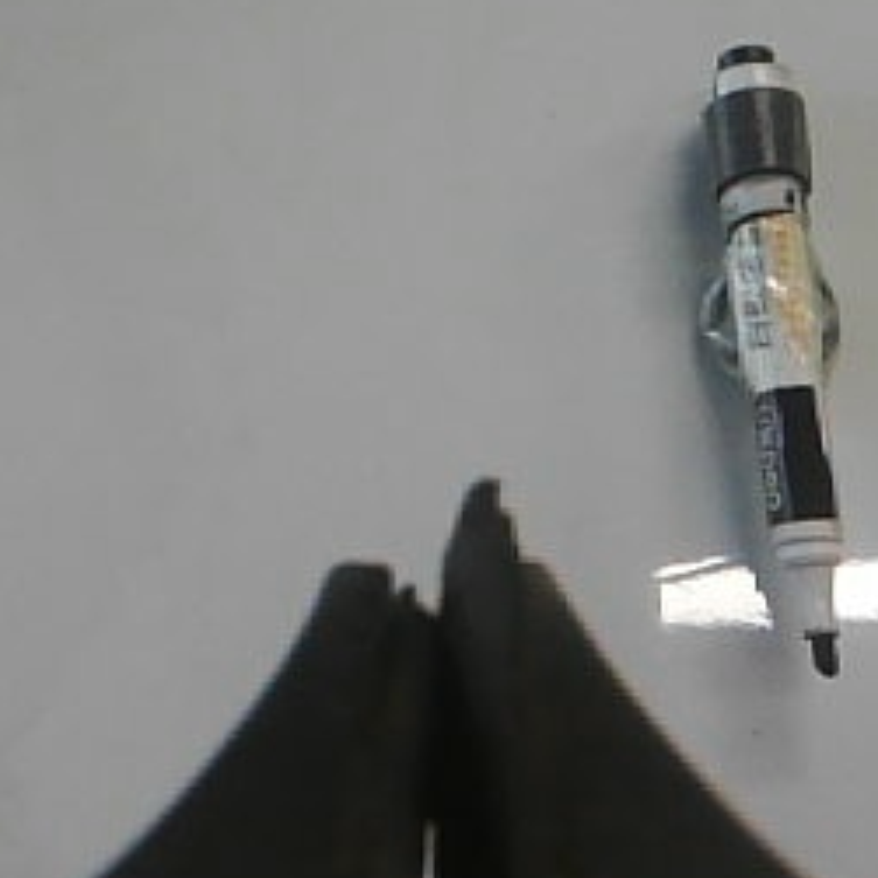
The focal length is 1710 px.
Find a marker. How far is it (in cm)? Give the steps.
Position in the image: (760, 127)
Edges: (745, 46), (830, 673)
Span in the image = √((830 − 745)² + (673 − 46)²) = 633 px
Physical span ≈ 13.7 cm
Depth = focal length × physical span / span in the image = 1710 × 13.7 / 633 = 37.0 cm
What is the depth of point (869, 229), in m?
0.391
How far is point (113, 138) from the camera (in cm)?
40.6
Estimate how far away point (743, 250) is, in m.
0.372
